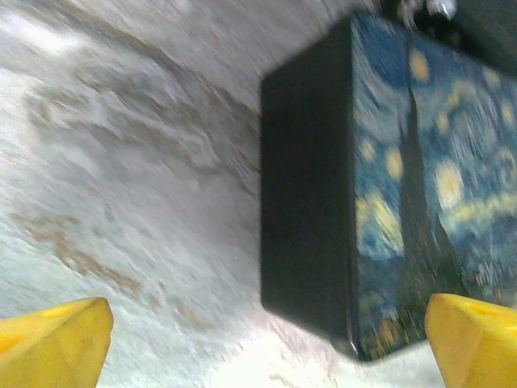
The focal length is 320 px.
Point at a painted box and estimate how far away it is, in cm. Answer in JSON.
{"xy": [388, 143], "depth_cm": 16.5}
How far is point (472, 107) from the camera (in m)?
0.212
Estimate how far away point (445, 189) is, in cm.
19.1
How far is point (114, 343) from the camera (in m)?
0.171
